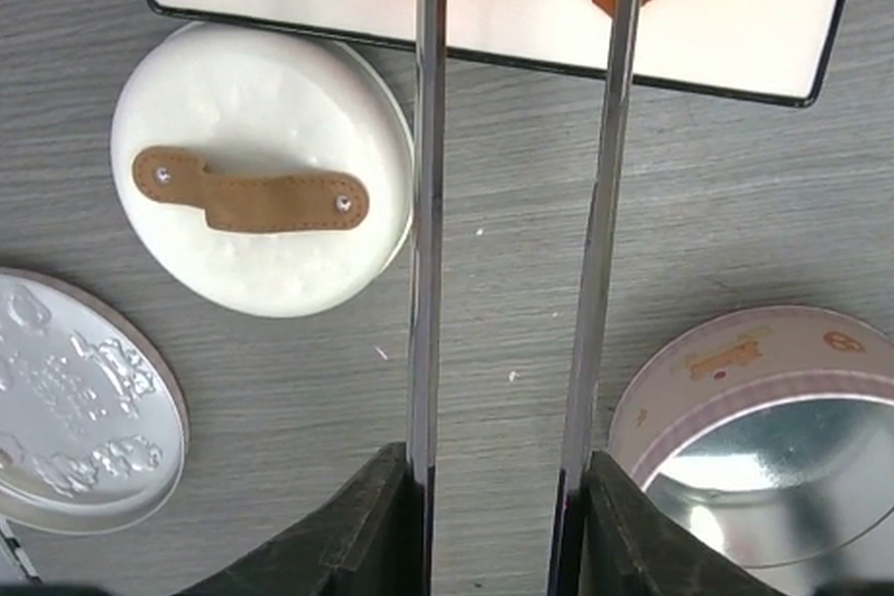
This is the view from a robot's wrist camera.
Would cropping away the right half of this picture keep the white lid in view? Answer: yes
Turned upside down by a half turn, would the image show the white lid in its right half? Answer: yes
